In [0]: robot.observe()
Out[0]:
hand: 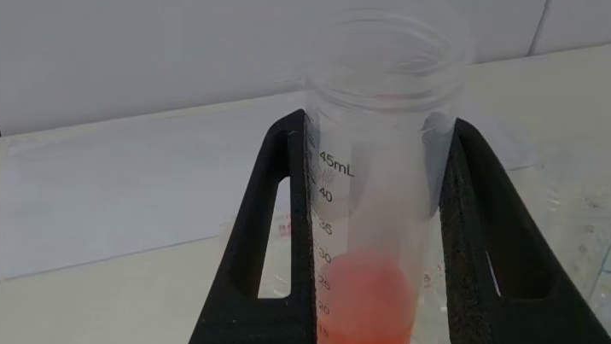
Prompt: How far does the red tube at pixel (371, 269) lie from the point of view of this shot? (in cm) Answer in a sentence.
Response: From the lens, the red tube at pixel (371, 269) is about 12.3 cm away.

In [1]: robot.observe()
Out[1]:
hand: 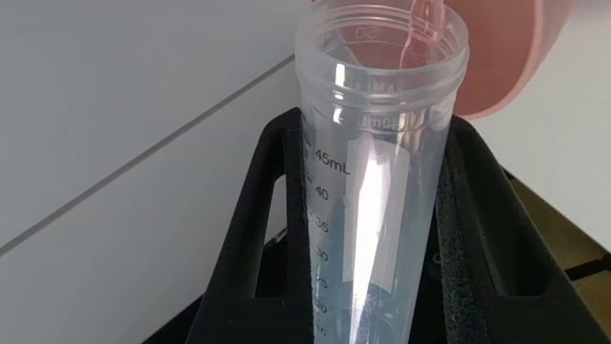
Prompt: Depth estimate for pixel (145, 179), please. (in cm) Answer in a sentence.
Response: The camera depth at pixel (145, 179) is 43.2 cm.

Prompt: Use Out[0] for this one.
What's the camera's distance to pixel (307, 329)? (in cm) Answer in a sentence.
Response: Pixel (307, 329) lies at roughly 7.7 cm from the camera.

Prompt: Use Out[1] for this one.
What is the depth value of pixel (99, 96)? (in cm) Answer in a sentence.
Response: Pixel (99, 96) has a depth from the camera of 34.9 cm.

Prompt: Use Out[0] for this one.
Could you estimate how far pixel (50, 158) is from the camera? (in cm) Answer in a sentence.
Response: Pixel (50, 158) has a depth from the camera of 32.4 cm.

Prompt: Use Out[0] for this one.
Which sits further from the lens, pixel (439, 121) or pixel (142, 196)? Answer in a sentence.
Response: Depth comparison of pixel (142, 196) and pixel (439, 121): the farther is pixel (142, 196).

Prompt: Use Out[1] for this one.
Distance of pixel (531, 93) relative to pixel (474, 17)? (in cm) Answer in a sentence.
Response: The actual distance between pixel (474, 17) and pixel (531, 93) is close to 6.8 cm.

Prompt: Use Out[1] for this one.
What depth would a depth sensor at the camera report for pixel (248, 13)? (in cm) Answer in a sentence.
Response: Seen from the camera, pixel (248, 13) lies at a depth of 39.0 cm.

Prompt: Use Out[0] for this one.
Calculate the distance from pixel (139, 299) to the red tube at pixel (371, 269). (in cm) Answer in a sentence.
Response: In the real scene, pixel (139, 299) and the red tube at pixel (371, 269) are separated by 17.3 cm, point to point.

